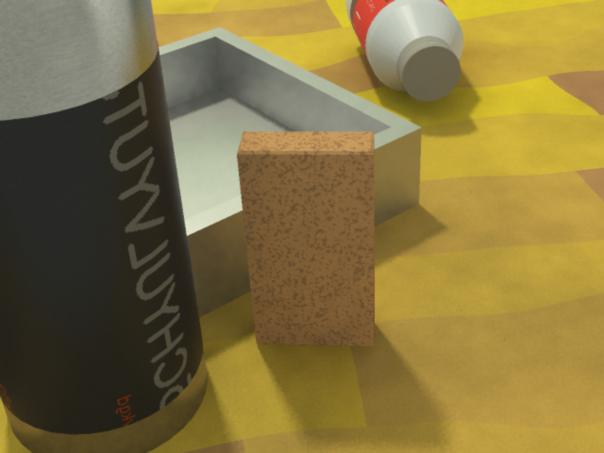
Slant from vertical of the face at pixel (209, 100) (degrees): 90 degrees
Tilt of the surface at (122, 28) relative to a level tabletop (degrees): 90 degrees
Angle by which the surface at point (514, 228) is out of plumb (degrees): 90 degrees
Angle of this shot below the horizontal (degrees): 35 degrees
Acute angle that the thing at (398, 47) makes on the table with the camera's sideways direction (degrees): 83 degrees
